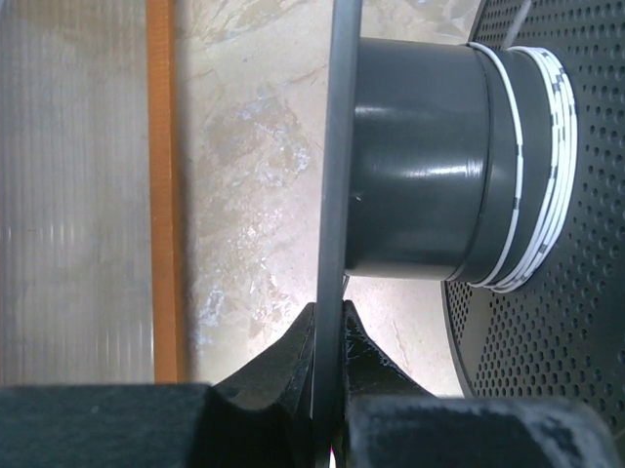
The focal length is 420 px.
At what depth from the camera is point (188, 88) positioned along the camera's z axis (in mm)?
362

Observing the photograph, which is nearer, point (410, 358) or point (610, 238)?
point (610, 238)

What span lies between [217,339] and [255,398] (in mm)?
292

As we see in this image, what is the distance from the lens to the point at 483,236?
11.2cm

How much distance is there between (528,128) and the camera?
0.343ft

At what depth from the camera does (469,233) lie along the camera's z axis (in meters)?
0.113

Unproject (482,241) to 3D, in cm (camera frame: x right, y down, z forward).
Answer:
(4.7, 0.2, 11.3)

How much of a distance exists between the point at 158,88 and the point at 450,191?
0.977 ft

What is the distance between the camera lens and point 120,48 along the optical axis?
14.88 inches

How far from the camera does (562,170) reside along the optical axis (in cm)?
10.2

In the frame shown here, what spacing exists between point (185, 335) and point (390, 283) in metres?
0.172

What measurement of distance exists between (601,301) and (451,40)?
282 millimetres

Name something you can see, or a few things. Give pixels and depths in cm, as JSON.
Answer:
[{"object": "grey hub", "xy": [417, 161], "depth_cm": 10.6}]

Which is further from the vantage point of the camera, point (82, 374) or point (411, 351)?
point (82, 374)

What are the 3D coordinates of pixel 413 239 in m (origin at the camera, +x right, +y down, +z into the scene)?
(0.029, 0.002, 0.116)

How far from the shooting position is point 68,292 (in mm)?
377

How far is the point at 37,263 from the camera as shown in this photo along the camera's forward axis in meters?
0.385

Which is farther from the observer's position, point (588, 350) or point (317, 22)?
point (317, 22)
